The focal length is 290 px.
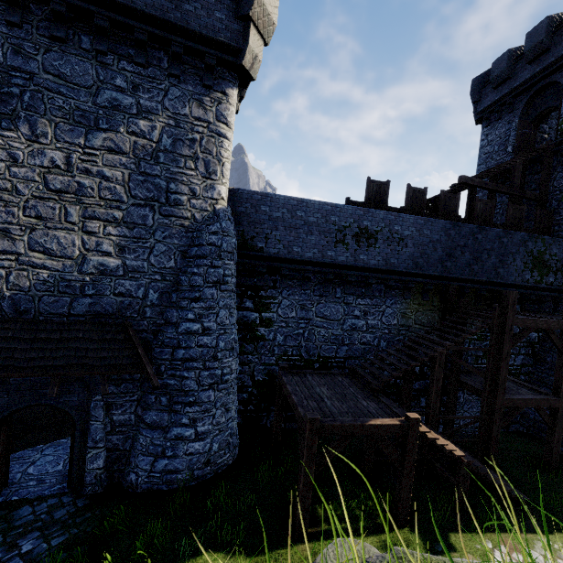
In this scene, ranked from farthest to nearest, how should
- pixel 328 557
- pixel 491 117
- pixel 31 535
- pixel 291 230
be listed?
pixel 491 117
pixel 291 230
pixel 31 535
pixel 328 557

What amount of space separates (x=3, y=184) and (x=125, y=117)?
3767 mm

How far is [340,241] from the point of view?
1262 cm

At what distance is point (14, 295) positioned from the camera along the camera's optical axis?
27.1 feet

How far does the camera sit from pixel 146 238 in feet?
30.6

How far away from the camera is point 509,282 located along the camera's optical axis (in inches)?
564

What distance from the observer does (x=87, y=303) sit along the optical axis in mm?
8890

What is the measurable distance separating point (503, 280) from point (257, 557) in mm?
15138

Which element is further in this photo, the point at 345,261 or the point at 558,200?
the point at 558,200

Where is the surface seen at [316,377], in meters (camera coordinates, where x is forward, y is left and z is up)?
(11.13, -1.32, -3.65)

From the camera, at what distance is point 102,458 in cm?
917

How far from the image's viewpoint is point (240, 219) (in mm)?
11774

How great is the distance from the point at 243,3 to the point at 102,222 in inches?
320

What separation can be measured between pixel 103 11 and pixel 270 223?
7.83 meters

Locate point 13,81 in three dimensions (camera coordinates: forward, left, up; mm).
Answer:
(7916, 7193, 5354)

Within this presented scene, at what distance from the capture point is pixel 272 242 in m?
12.1

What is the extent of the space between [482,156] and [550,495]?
836 inches

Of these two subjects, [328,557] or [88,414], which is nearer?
[328,557]

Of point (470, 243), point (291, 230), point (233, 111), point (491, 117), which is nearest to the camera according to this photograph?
point (233, 111)

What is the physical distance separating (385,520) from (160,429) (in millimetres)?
7269

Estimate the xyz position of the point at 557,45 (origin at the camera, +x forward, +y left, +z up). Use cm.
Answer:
(1637, -1563, 1339)

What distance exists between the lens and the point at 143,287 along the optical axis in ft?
30.8
